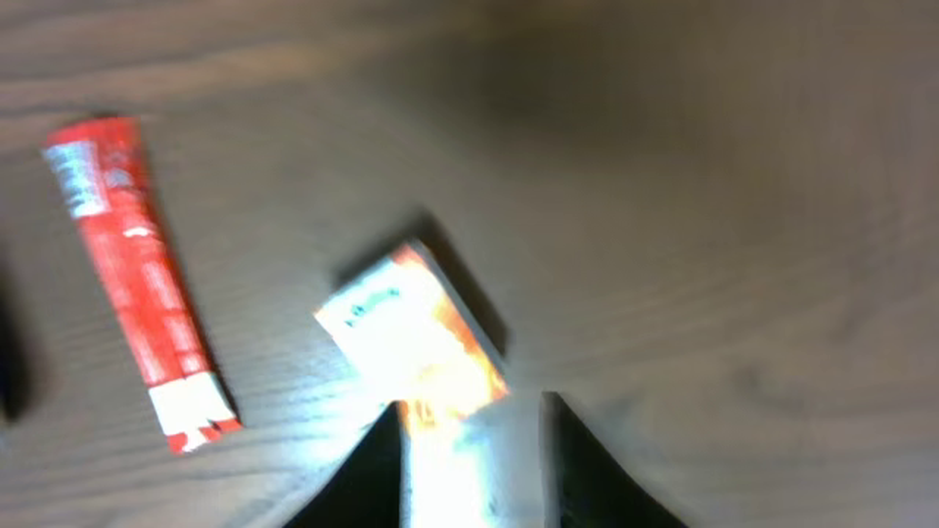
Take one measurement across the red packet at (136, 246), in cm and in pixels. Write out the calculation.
Real size ≈ 15.4 cm
Edge pixels: (83, 122), (218, 438)
Size in pixels = sqrt((218 - 83)^2 + (438 - 122)^2) = 344 px
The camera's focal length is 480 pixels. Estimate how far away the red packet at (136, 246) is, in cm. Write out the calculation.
Distance = focal length * real size / size in pixels = 480 * 15.4 / 344 = 21.5 cm
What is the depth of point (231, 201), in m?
0.218
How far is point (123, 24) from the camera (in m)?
0.207
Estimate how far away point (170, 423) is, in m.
0.222
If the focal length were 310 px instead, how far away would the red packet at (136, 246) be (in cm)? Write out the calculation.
Distance = focal length * real size / size in pixels = 310 * 15.4 / 344 = 13.9 cm
